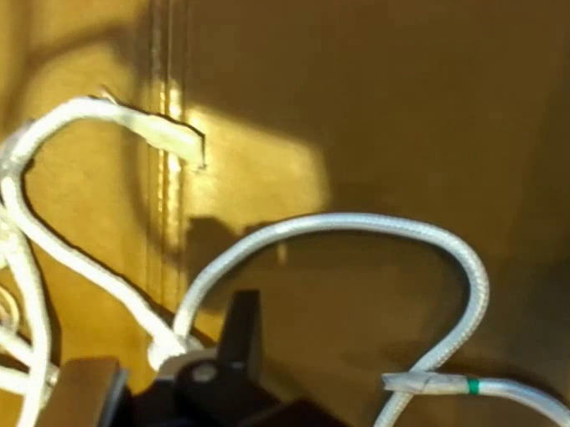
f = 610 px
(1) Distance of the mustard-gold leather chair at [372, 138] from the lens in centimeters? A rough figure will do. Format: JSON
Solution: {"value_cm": 21}
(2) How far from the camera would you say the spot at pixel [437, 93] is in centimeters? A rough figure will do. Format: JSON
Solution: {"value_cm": 21}
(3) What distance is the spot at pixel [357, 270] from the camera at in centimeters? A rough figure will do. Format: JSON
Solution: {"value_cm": 22}
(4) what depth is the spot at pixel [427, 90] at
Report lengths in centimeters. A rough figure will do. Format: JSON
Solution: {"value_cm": 21}
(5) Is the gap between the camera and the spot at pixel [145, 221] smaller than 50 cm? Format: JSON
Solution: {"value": true}
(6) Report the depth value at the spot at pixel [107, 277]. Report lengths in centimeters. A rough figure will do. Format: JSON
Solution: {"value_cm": 22}
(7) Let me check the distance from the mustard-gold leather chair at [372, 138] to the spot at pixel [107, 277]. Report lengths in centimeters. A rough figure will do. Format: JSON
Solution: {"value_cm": 11}
